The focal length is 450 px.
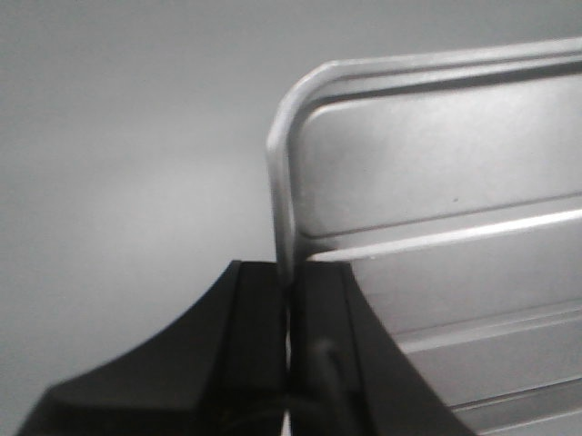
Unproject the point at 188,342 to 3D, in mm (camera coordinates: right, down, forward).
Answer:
(-16, 25, 76)

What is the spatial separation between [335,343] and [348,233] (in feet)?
0.171

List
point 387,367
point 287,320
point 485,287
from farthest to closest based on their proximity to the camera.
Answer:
point 485,287
point 287,320
point 387,367

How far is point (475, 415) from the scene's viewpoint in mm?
169

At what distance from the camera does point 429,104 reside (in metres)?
0.126

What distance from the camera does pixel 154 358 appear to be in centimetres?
7.0

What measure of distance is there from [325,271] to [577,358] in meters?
0.116

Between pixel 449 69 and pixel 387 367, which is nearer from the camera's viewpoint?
pixel 387 367

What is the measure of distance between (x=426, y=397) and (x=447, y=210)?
3.16 inches

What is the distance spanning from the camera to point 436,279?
0.142m

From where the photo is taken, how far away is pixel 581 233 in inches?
5.57

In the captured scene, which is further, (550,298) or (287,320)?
(550,298)

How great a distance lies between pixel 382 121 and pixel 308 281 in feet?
0.163

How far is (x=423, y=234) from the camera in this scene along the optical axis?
0.136 metres

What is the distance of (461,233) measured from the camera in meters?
0.138

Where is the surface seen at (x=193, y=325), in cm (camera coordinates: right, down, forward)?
(-1.6, 2.4, 8.3)

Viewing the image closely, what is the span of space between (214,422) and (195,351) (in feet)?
0.036

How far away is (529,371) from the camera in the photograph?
0.537ft

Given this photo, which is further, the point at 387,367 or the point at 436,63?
the point at 436,63

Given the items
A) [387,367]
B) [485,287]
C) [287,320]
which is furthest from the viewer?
[485,287]

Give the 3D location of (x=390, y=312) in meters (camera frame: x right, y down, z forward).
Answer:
(0.035, 0.037, 0.143)

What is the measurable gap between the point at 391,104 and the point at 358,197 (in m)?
0.027

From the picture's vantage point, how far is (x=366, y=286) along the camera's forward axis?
0.448 feet
